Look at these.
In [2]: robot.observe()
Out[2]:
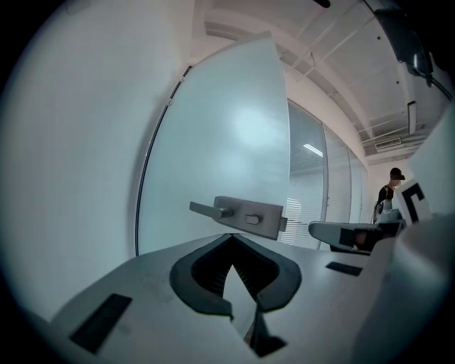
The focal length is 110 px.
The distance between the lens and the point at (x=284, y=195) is 214 mm.
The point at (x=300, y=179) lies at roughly 1008 mm from the camera.
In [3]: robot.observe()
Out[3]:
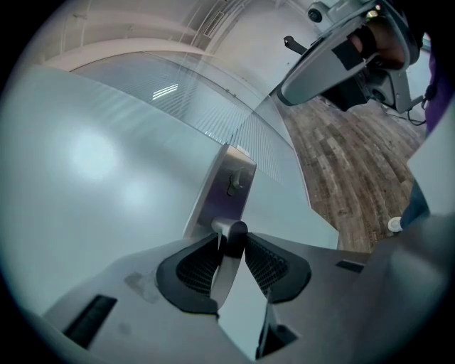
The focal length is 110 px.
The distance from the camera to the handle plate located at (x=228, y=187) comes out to 139 mm.
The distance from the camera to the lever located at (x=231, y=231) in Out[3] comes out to 95 mm.
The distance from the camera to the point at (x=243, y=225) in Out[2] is 232 mm.
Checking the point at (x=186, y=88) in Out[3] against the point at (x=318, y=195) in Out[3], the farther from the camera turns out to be the point at (x=318, y=195) in Out[3].
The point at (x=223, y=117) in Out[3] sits 657 mm from the camera.
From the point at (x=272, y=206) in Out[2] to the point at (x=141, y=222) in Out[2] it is 833 mm.
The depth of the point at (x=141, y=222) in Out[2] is 597 mm.
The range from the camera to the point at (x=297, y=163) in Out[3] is 1161 mm.
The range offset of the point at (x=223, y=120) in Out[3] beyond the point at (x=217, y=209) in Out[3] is 510 mm.
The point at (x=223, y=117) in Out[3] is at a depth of 663 mm.
